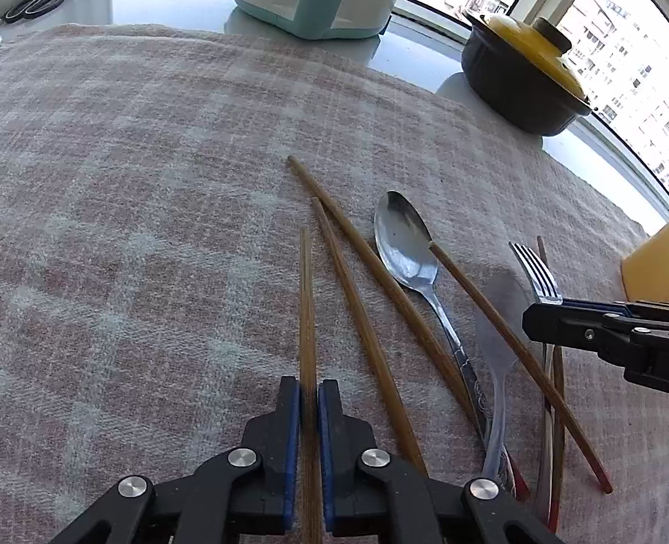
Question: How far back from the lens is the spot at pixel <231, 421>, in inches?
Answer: ~4.7 in

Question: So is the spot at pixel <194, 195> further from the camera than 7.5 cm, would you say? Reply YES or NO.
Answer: YES

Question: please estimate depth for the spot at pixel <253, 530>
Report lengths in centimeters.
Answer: ~6.1 cm

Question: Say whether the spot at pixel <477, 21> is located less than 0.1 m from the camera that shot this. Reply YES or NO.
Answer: NO

